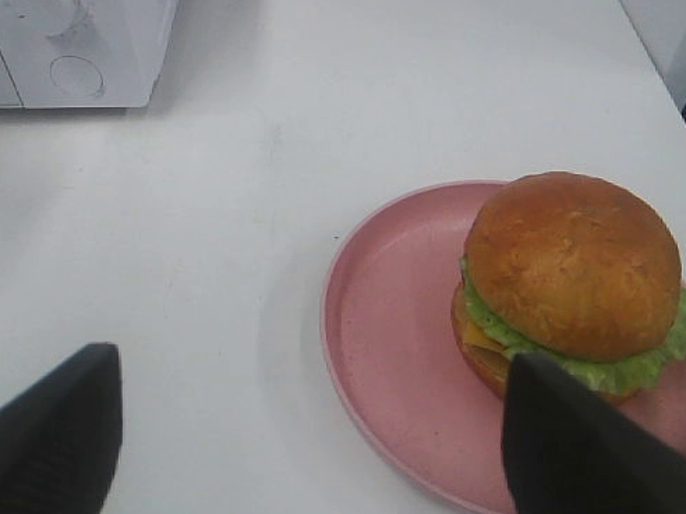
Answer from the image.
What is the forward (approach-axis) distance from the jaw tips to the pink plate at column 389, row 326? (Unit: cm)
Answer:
approximately 24.9 centimetres
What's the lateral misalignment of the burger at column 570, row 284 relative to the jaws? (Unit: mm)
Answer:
118 millimetres to the right
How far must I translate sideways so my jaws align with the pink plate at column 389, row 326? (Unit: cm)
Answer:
4.5 centimetres to the right
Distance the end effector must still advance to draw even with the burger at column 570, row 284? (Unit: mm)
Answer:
approximately 183 millimetres
